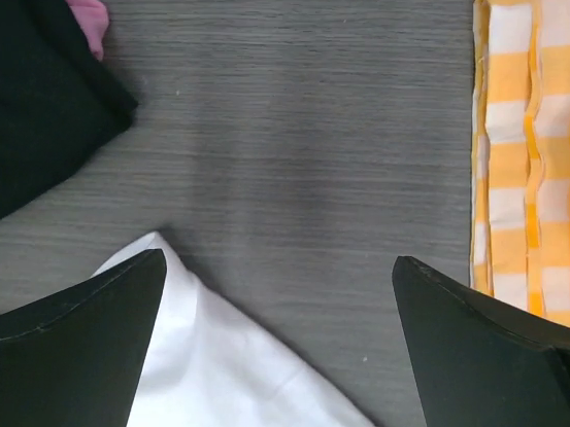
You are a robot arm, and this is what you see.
Relative to the spot at pixel x=46, y=51, how far back does the spot at pixel x=435, y=250 sit? I need it in cm. Roughly is fine. Leave out the unit.
4

If you measured straight from the spot at pixel x=492, y=147 to the spot at pixel x=277, y=279 with a ruler, what would you get? I need it in cm. Roughly is fine. Leave out the unit.
15

Tell me the distance from the viewpoint to the spot at pixel x=277, y=279. I need it in cm. Roughly is fine. Leave out the unit.
25

